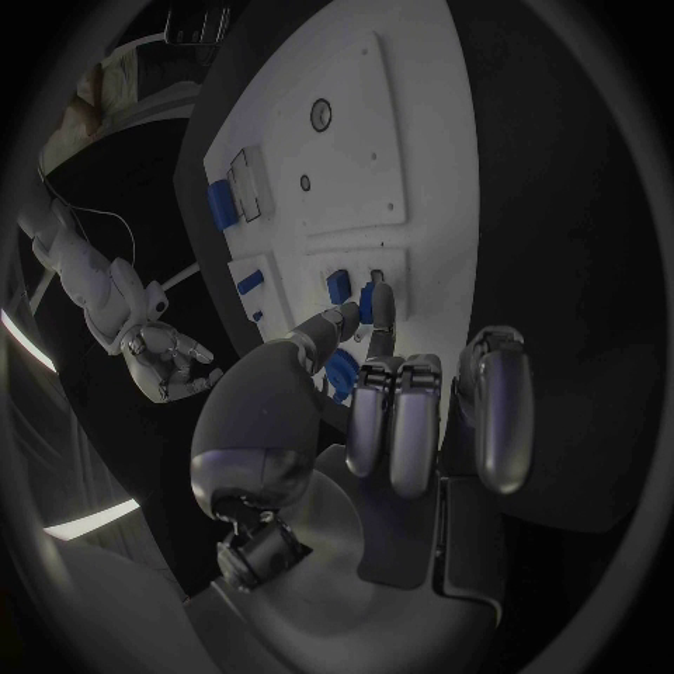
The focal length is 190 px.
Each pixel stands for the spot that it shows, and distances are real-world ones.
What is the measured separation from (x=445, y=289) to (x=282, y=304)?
20.9cm

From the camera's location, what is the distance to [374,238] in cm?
14.9

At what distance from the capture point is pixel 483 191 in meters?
0.084

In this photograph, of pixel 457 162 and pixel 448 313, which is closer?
pixel 457 162

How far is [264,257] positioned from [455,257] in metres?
0.222

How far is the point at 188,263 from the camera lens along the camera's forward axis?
1.067 metres

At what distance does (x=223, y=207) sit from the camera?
223 mm

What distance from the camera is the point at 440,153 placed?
0.289ft

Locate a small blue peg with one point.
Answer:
[367, 301]

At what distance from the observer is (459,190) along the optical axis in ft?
0.304

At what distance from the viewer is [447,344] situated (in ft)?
0.498

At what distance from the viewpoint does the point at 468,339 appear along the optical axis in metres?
0.136

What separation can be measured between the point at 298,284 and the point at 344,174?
131 millimetres

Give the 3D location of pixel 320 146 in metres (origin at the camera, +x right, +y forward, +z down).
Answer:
(-0.016, 0.125, -0.125)

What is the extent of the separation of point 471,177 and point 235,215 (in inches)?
11.50

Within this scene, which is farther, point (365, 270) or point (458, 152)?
point (365, 270)

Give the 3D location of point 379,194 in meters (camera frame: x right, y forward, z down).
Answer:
(0.029, 0.121, -0.082)

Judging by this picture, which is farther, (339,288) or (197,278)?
(197,278)
